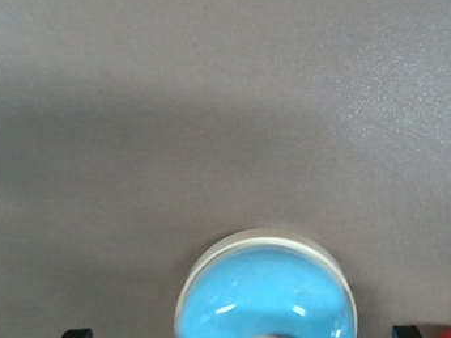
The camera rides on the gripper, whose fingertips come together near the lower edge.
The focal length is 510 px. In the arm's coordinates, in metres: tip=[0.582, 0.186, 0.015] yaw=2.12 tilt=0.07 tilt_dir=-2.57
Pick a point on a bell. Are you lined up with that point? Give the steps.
Bell: at (267, 326)
Where the gripper would land: (243, 335)
Error right in the picture ≈ 0.008 m
Error up in the picture ≈ 0.010 m
Picture right, in the arm's axes = (cos(yaw), sin(yaw)) = (cos(2.12), sin(2.12)) = (-0.522, 0.853)
Picture up, in the arm's axes = (-sin(yaw), cos(yaw)) = (-0.853, -0.522)
Move = error right × picture right + error up × picture up = 0.008 × (-0.522, 0.853) + 0.010 × (-0.853, -0.522) = (-0.013, 0.002) m
Goal = tip + move = (0.582, 0.186) + (-0.013, 0.002) = (0.569, 0.188) m
Distance to move = √((-0.013)² + 0.002²) = 0.013 m
Lined up (within 0.02 m)? 0.013 < 0.02, so yes
